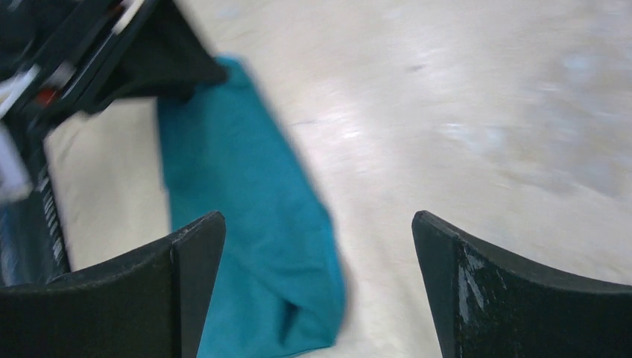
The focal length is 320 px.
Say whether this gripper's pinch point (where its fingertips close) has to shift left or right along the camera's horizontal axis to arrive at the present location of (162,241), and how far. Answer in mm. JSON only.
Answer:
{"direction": "left", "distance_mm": 50}

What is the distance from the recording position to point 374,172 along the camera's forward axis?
0.801ft

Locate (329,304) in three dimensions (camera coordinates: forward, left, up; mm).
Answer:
(216, -5, -80)

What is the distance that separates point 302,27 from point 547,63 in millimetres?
190

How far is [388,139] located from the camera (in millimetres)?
245

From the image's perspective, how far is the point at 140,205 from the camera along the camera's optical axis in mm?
304

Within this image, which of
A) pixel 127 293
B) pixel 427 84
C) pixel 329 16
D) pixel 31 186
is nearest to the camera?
pixel 127 293

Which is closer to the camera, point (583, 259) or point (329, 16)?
point (583, 259)

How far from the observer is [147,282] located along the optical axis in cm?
8.4

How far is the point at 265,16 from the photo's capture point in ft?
0.969

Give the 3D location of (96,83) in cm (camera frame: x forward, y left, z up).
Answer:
(16.9, 12.0, 5.3)

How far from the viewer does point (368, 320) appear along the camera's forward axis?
9.01 inches

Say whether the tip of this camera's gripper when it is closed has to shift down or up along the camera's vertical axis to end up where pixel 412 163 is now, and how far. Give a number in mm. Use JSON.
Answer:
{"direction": "up", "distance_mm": 30}

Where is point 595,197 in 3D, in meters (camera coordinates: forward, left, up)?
(0.201, -0.172, -0.008)

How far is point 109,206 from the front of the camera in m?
0.315

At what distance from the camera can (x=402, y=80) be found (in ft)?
0.816

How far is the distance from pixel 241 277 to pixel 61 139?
27.7 centimetres

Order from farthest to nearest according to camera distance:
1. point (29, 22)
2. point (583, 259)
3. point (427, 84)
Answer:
point (427, 84) > point (583, 259) > point (29, 22)

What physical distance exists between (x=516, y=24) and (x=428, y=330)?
0.225 meters

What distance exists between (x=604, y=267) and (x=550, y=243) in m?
0.030

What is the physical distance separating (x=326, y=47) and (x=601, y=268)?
0.248m

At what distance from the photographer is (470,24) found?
240 millimetres

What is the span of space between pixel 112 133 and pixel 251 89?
168 mm

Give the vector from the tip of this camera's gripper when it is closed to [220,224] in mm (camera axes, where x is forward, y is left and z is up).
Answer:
(-8, 43, -3)

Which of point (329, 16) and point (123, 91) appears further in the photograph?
point (329, 16)

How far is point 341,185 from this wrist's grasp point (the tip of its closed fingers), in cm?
10.3
